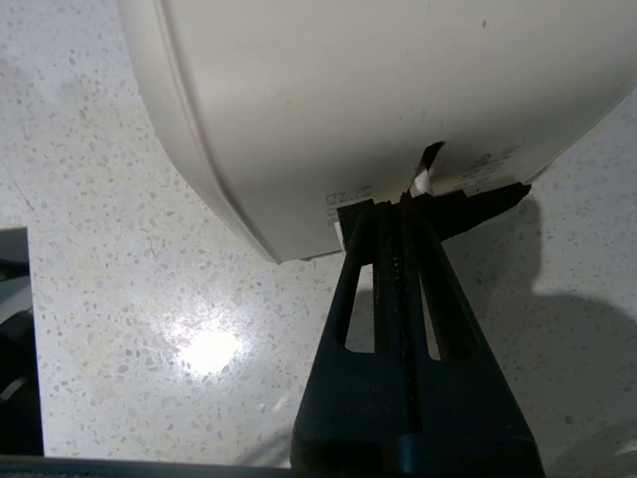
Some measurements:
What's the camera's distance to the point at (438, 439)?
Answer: 6.8 centimetres
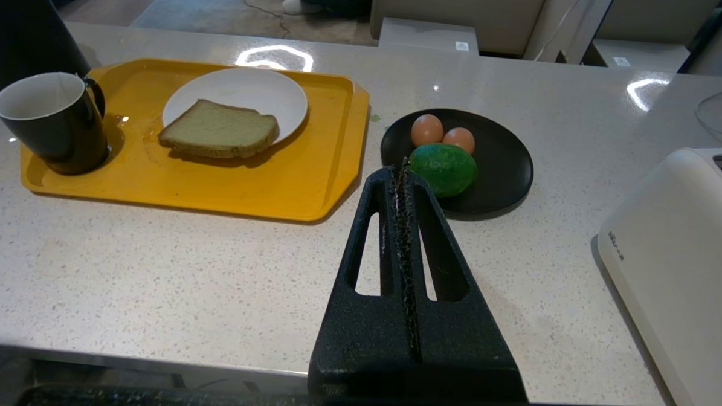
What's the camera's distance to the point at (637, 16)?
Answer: 199.0 centimetres
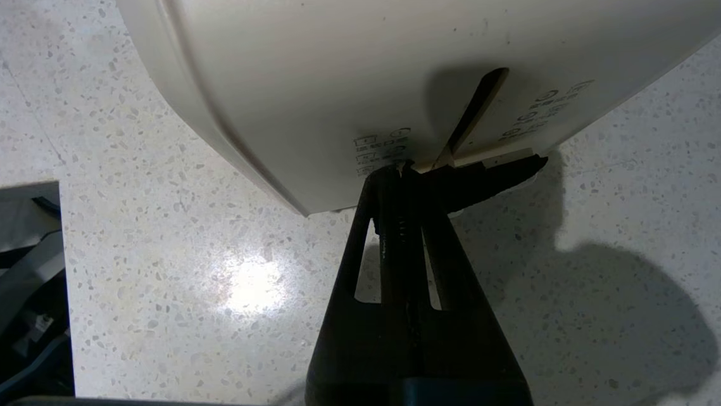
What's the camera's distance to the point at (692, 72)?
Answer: 23.1 centimetres
